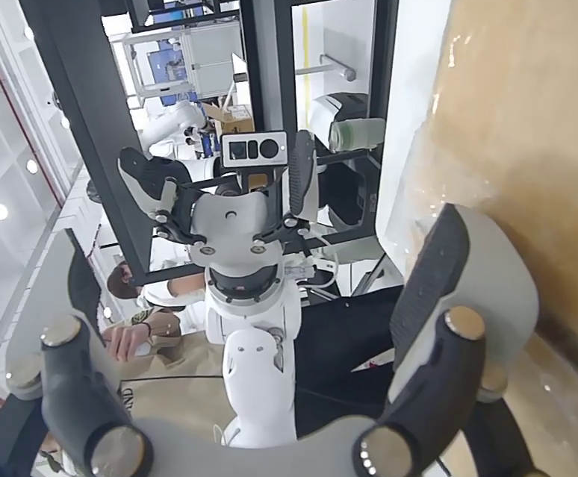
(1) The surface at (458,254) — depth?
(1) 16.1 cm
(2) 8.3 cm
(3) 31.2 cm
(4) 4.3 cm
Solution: (2)
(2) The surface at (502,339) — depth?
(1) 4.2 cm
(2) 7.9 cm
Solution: (2)
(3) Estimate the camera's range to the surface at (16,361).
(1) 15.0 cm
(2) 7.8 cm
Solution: (2)
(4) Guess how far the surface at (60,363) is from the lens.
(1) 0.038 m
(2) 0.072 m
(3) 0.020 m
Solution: (2)
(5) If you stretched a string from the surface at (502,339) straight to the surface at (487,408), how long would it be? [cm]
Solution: 1.6 cm
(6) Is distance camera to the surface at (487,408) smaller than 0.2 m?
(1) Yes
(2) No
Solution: (1)
